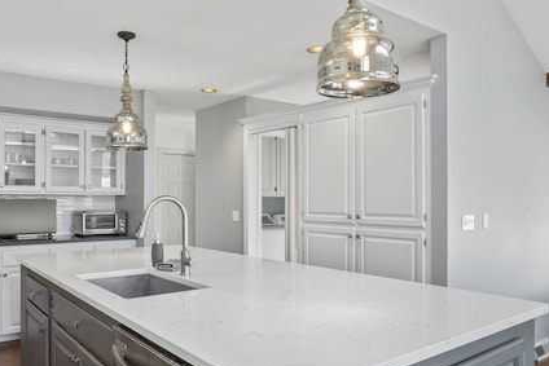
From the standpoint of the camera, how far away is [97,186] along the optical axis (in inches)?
191

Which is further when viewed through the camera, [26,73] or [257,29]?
[26,73]

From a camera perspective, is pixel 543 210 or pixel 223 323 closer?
pixel 223 323

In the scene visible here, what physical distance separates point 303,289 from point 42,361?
1490 millimetres

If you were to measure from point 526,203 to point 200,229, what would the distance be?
11.6 feet

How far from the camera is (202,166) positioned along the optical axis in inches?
226

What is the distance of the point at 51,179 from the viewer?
4.50 meters

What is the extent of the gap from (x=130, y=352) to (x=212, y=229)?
13.5 feet

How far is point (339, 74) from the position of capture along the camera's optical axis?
1.49 meters

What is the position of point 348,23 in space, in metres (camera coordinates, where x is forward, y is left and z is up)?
(1.49, -0.24, 0.51)

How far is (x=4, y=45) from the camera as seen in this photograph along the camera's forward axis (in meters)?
3.27

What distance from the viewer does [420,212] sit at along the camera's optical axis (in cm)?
326

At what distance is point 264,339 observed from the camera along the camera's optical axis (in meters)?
1.31

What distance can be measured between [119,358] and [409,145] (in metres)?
2.48

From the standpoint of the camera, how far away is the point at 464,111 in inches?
130

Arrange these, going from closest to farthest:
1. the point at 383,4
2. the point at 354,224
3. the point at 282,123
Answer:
the point at 383,4
the point at 354,224
the point at 282,123

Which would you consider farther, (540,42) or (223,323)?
(540,42)

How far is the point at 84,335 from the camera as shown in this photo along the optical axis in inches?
73.5

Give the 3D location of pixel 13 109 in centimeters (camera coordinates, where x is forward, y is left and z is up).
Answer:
(414, 243, 69)

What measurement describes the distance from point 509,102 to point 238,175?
2.70 metres

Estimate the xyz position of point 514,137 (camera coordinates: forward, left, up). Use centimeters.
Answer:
(387, -193, 37)

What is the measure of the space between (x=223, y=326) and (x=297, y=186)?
299 centimetres

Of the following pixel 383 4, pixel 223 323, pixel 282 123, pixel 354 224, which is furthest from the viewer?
pixel 282 123
